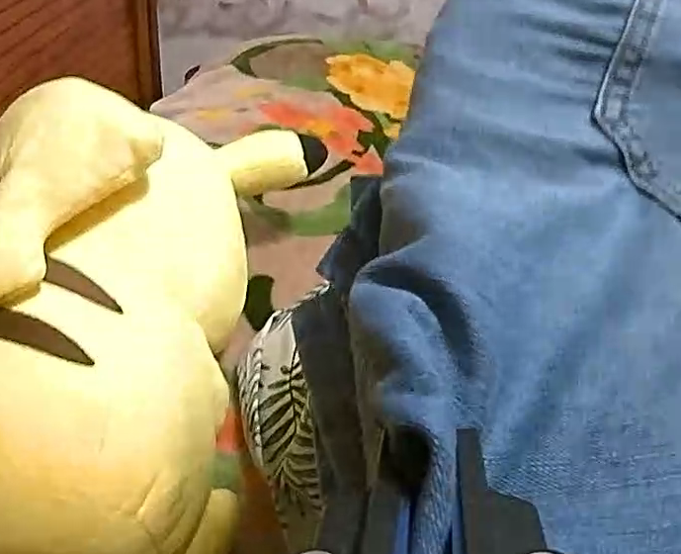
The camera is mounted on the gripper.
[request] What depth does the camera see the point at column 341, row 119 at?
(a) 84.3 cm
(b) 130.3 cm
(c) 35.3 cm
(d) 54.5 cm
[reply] a
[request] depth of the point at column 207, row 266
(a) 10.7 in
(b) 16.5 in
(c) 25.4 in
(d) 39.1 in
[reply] b
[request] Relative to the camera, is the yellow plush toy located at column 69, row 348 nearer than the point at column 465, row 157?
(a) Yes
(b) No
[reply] b
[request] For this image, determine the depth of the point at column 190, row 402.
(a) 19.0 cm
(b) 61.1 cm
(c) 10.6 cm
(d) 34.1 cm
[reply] d
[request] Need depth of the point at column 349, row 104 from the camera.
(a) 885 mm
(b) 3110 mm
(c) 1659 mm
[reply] a
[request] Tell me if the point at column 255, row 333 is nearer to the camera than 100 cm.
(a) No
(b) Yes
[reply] b
